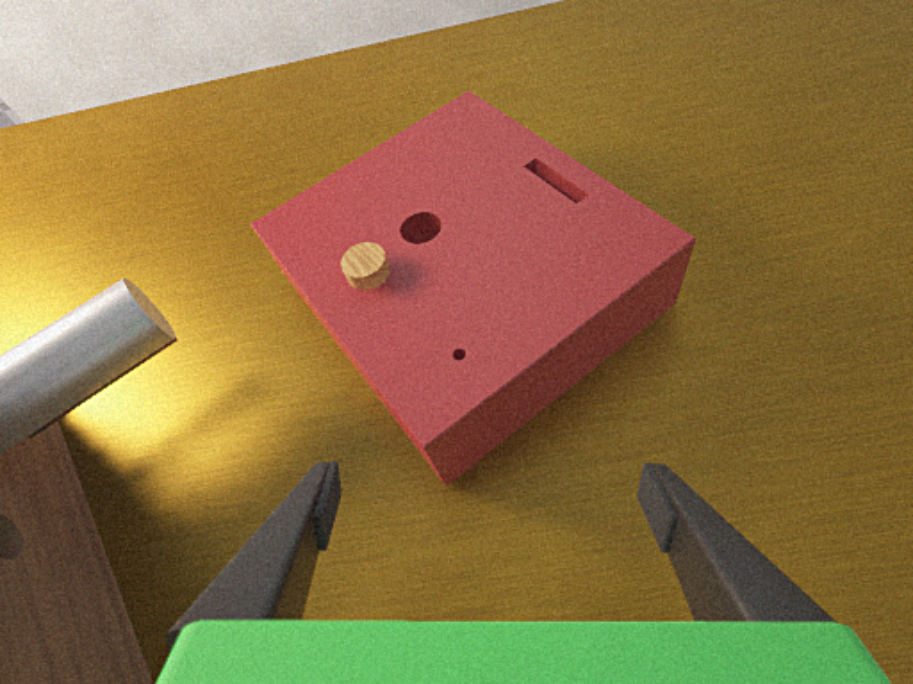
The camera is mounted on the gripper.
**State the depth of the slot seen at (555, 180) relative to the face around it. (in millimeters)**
8

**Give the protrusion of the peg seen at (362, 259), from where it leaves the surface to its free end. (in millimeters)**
8

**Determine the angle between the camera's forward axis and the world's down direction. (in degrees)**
33

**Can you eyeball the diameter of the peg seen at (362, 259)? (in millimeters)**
17

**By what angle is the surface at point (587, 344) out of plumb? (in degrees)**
0

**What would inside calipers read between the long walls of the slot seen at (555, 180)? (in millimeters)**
7

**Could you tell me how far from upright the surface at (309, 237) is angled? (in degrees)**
90

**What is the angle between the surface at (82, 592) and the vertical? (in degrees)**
0

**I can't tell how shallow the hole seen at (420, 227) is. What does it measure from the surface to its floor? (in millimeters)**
12

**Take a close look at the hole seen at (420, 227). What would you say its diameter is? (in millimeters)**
17

